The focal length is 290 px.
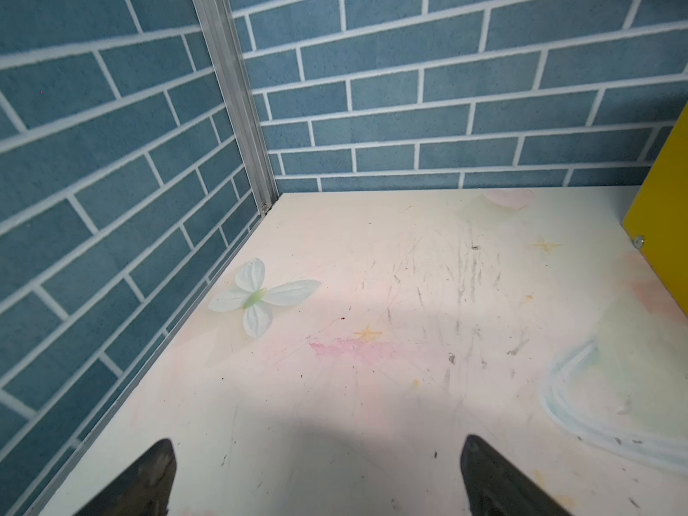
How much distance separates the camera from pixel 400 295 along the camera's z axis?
0.28 metres

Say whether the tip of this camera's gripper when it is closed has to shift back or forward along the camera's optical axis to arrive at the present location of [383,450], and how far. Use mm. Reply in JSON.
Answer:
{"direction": "forward", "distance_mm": 86}

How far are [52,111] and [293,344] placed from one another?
0.26 metres

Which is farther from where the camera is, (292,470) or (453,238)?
(453,238)

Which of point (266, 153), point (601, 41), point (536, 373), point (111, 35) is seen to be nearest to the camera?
point (536, 373)

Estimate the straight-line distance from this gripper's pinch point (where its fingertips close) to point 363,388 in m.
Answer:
0.13

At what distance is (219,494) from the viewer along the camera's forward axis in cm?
16.2

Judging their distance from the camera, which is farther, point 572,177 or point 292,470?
point 572,177

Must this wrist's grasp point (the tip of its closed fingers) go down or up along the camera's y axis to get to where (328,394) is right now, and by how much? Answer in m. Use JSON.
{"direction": "down", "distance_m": 0.037}

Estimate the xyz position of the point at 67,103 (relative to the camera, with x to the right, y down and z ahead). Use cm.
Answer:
(-23.0, -12.0, 22.9)

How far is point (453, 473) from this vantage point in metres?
0.16

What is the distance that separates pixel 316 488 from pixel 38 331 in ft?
0.82

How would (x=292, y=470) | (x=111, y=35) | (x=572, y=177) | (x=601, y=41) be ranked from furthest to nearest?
(x=572, y=177)
(x=601, y=41)
(x=111, y=35)
(x=292, y=470)

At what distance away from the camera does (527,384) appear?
0.20 m

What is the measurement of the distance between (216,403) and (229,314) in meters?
0.09

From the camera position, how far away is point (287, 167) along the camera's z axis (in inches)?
19.77

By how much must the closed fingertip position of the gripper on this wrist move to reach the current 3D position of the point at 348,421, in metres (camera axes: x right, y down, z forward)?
(0.013, 0.046, 0.102)

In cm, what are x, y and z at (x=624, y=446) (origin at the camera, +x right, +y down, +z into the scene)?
(15.5, 9.8, 17.1)

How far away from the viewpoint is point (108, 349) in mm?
262

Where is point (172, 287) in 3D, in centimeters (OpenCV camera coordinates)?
(-21.3, 3.5, 33.7)

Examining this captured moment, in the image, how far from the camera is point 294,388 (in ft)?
0.70

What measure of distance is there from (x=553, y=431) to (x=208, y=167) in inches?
17.07

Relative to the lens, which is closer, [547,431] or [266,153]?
[547,431]

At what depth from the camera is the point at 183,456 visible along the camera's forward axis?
7.08 inches

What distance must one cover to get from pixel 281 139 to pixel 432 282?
13.21 inches

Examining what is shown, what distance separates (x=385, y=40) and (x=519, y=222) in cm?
25.3

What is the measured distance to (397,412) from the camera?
0.635ft
